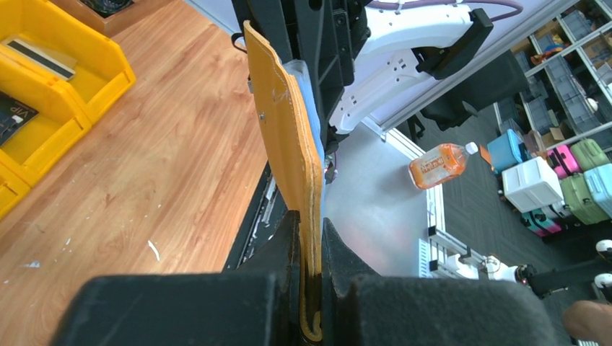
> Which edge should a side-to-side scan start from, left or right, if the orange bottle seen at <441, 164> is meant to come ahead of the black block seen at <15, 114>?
Right.
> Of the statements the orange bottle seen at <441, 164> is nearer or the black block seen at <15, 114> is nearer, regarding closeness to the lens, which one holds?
The black block is nearer.
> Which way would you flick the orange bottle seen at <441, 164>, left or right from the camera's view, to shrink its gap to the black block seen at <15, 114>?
Left.
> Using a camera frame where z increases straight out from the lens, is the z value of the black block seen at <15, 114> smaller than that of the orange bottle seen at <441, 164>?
Yes.
